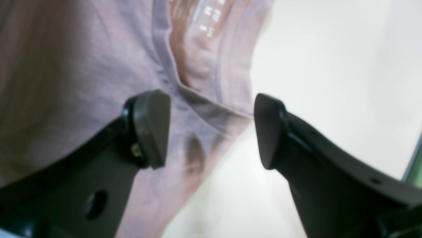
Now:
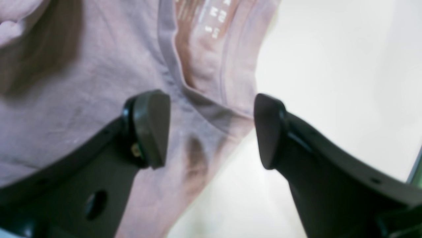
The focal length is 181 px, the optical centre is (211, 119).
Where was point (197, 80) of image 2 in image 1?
[192, 78]
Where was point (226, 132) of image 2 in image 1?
[222, 130]
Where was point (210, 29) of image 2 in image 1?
[205, 28]
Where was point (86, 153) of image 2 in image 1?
on the gripper
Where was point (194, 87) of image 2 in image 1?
[189, 86]
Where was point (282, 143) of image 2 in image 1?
on the gripper
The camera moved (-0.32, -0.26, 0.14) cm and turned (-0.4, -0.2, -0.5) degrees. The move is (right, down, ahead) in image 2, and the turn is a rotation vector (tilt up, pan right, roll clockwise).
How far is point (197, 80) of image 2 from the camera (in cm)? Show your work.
Same point in image 1: (192, 78)
Lens distortion: small
Without the rotation = (192, 78) rotated by (0.4, 0.2, 0.5) degrees = (193, 77)
Parallax in x = 193 − 197 = -4 px, too small to triangulate
Depth by eye ≈ 15.1 cm
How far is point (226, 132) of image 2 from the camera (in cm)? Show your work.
Same point in image 1: (222, 130)
Lens distortion: small
Without the rotation = (222, 130) rotated by (0.4, 0.2, 0.5) degrees = (223, 129)
Parallax in x = 223 − 226 = -3 px, too small to triangulate
Depth by eye ≈ 16.4 cm
